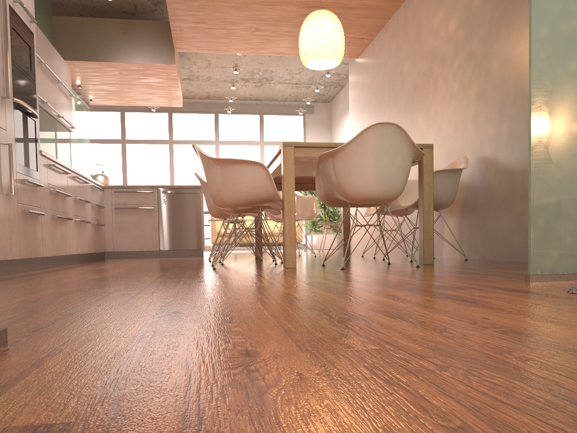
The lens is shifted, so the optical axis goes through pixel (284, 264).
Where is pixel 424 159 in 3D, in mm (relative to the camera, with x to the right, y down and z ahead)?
(934, -704, 3336)

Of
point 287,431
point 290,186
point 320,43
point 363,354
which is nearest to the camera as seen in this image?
point 287,431

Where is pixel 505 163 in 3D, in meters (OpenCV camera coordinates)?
(1.65, -0.76, 3.72)

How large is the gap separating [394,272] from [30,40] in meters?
3.08

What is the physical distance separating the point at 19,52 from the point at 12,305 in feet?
8.82

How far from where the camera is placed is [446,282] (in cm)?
198

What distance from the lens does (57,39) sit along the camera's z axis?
655 cm

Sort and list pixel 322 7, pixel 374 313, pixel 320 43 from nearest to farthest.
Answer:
pixel 374 313
pixel 320 43
pixel 322 7

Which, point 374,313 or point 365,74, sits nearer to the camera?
point 374,313

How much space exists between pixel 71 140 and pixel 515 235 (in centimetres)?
643

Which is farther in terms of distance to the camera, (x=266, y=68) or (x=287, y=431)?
(x=266, y=68)

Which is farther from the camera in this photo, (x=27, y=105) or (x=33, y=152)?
(x=33, y=152)

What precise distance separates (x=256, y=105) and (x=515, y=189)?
8616mm

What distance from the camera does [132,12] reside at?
272 inches

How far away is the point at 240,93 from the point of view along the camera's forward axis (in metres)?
10.7

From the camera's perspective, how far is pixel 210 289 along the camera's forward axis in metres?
1.85

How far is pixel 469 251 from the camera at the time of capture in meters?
4.27

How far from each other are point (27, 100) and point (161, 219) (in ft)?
8.95

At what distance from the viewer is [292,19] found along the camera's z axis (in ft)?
19.3

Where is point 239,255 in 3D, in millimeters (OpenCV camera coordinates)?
(-604, -123, 6663)

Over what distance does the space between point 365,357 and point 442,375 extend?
0.13 metres

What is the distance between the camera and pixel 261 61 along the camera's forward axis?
350 inches

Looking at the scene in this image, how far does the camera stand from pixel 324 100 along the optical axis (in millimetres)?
11421
